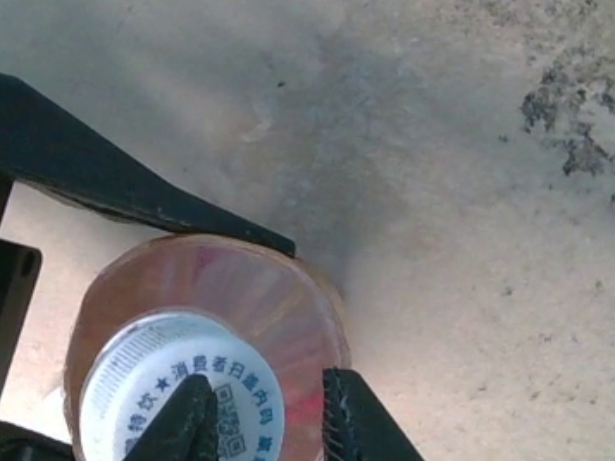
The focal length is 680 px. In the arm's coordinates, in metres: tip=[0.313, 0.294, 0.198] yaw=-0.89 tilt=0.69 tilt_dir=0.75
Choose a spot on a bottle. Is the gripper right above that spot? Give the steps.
Bottle: at (286, 295)
Going straight down, the gripper lands at: (276, 395)
Error right in the image ≈ 0.000 m
Error up in the image ≈ 0.018 m
Image right, in the arm's axes = (cos(yaw), sin(yaw)) = (cos(-0.89), sin(-0.89)) = (0.629, -0.777)
Image up, in the arm's axes = (-sin(yaw), cos(yaw)) = (0.777, 0.629)
Move = error right × image right + error up × image up = 0.000 × (0.629, -0.777) + 0.018 × (0.777, 0.629) = (0.014, 0.011) m
Target = tip + move = (0.313, 0.294) + (0.014, 0.011) = (0.327, 0.305) m
Distance to move = √(0.014² + 0.011²) = 0.018 m
Lined up (within 0.02 m)? 0.018 < 0.02, so yes
